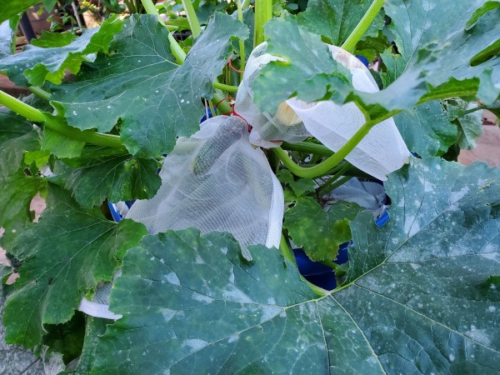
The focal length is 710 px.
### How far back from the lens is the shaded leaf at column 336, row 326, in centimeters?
approx. 62.1 cm

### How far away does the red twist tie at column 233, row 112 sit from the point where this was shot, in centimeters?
approx. 84.0 cm

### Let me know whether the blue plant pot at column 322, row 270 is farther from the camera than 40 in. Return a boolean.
false

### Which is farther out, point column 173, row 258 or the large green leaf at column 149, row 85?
the large green leaf at column 149, row 85

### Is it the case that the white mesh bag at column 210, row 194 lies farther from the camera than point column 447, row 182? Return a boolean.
true

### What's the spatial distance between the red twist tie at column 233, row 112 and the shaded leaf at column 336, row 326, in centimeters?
approx. 31.8 cm

